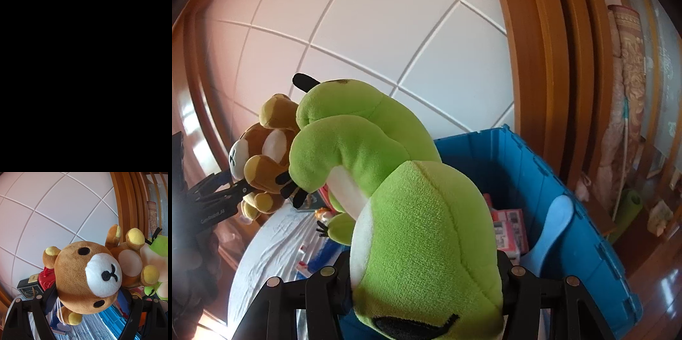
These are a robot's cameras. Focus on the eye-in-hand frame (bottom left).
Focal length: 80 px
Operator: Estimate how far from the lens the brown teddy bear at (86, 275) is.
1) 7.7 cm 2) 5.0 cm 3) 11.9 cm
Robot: 1) 7.7 cm
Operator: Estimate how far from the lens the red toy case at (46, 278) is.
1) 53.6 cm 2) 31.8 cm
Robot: 1) 53.6 cm
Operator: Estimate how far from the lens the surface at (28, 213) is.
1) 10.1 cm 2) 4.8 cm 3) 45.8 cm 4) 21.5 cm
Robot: 3) 45.8 cm
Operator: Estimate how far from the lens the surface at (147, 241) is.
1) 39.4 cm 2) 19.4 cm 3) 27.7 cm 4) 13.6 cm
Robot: 4) 13.6 cm
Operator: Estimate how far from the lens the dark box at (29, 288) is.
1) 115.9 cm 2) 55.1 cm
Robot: 2) 55.1 cm
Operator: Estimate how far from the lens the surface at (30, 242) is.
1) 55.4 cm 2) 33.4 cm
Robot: 1) 55.4 cm
